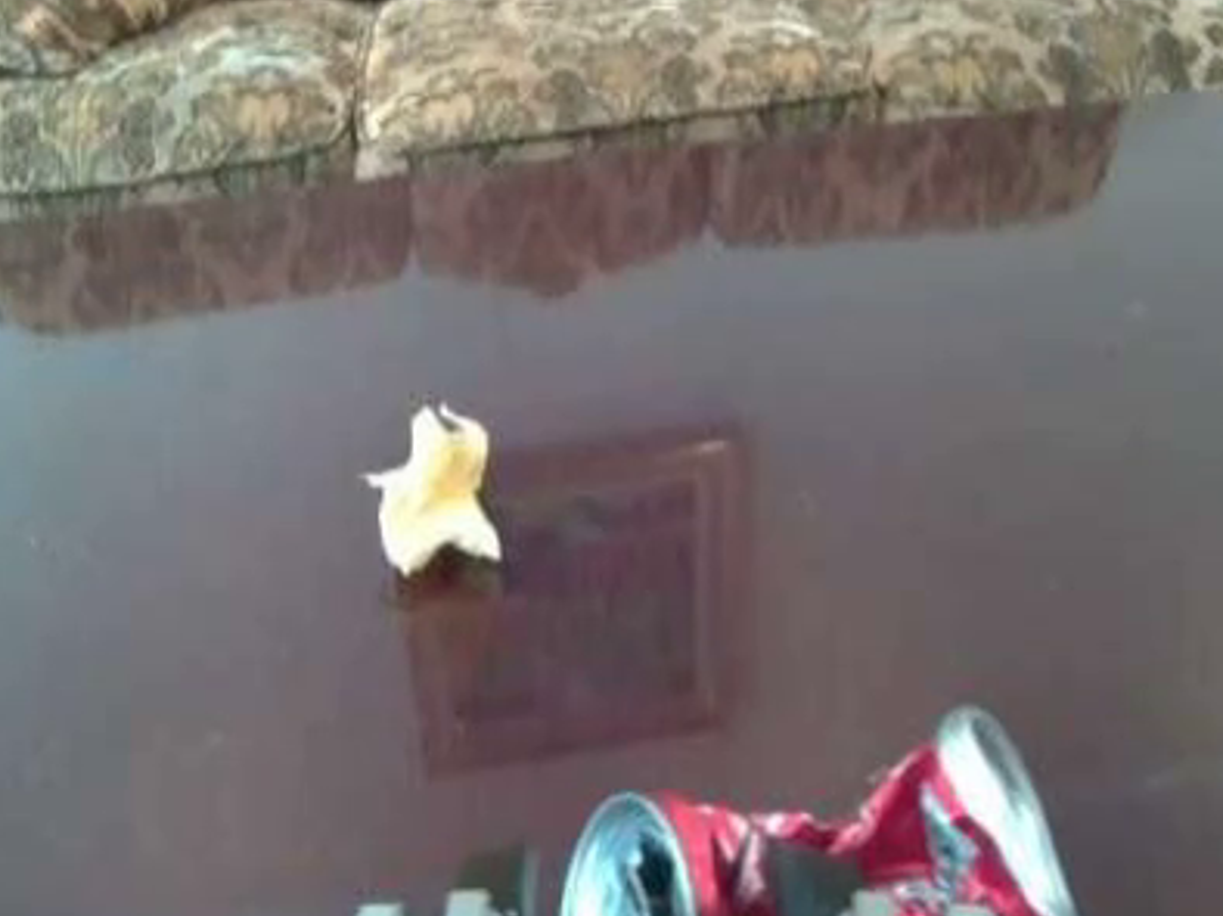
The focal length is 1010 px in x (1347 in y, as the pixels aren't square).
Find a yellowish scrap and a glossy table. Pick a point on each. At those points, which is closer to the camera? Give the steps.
Yellowish scrap: pixel (433, 495), depth ≈ 39.7 cm
Glossy table: pixel (51, 731), depth ≈ 34.6 cm
Comparison: 34.6 < 39.7
Closer to the camera: glossy table
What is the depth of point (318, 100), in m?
1.07
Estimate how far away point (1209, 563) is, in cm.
38.1
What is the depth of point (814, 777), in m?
0.32
